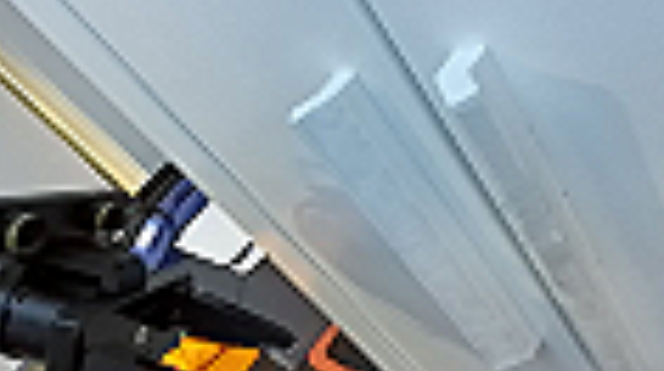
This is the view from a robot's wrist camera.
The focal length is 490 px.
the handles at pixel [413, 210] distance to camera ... 0.232 m
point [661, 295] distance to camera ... 0.193 m
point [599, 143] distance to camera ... 0.155 m
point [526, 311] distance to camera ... 0.268 m
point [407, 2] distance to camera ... 0.161 m
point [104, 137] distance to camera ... 1.776 m
